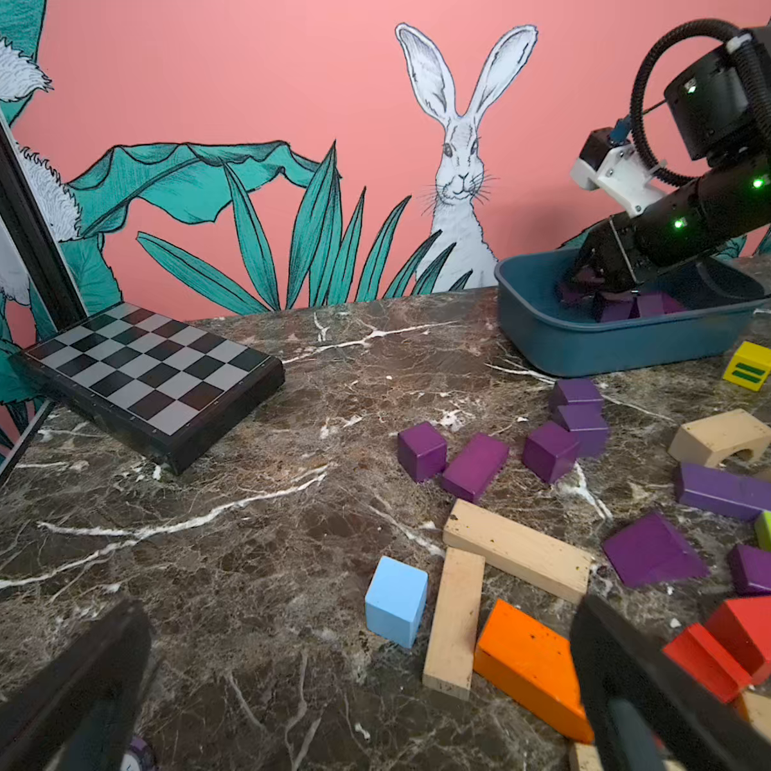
Suppose the image is cut in two down the middle and only the left piece is saved. Is the orange block at 526,661 in the saved piece?

no

Which side edge of the image does the light blue cube at 396,601 fail to be nearer to than the orange block at 526,661, left or right?

right

